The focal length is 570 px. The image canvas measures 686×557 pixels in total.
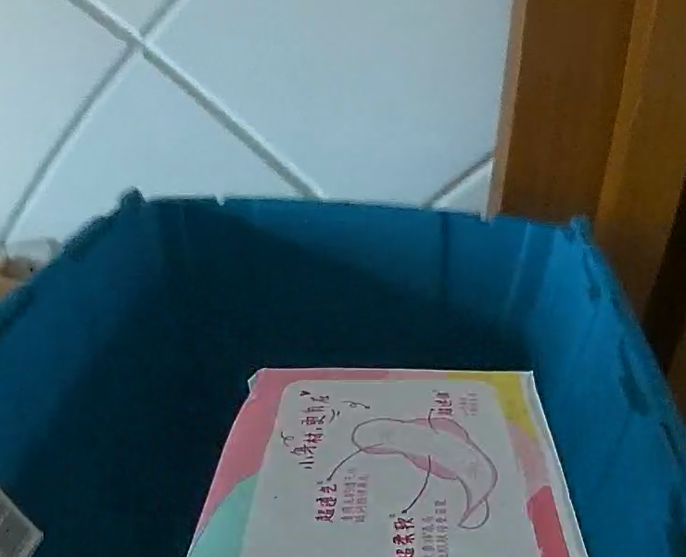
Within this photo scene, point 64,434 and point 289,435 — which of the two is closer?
point 289,435

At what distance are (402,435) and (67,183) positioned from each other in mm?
738

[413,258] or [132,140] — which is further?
[132,140]

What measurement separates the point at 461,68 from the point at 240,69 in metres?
0.260

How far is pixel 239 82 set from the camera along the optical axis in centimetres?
66.9

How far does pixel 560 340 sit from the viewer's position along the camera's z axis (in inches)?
15.80

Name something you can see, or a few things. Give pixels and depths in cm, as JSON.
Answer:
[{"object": "Kotex pack", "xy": [389, 542], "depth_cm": 8.6}]

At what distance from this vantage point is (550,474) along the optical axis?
100 millimetres

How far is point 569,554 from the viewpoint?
0.081m

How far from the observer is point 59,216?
0.738 metres

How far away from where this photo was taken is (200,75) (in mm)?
665

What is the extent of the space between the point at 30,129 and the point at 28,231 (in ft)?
0.498

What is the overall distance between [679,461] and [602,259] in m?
0.196

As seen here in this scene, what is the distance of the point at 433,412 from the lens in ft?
0.400

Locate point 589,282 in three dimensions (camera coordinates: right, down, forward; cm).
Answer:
(16.5, -0.3, 36.4)

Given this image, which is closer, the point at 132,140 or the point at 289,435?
the point at 289,435

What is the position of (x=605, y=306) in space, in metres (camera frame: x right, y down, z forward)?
(0.158, 0.011, 0.323)

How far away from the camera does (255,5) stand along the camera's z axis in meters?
0.626
